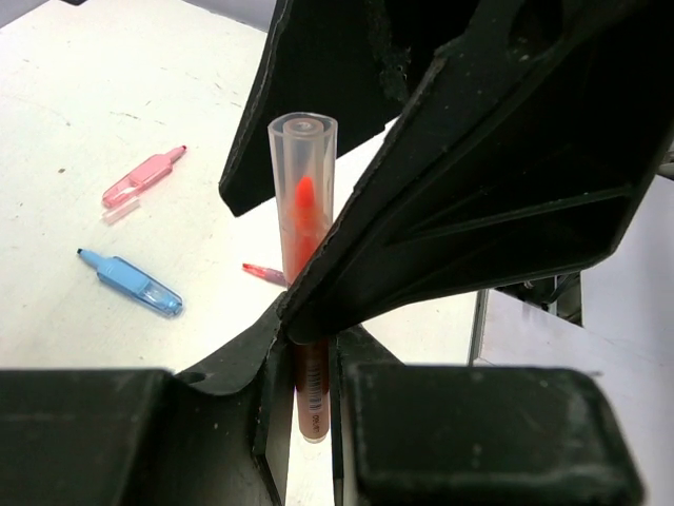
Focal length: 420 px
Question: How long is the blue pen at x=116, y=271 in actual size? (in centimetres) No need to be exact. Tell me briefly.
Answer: Roughly 12 cm.

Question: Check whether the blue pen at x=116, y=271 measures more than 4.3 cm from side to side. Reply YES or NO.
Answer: NO

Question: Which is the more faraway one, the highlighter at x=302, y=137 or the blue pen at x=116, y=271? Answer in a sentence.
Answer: I'd go with the blue pen.

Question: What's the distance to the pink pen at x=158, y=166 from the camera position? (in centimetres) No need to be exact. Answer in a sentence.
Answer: That's 46 cm.

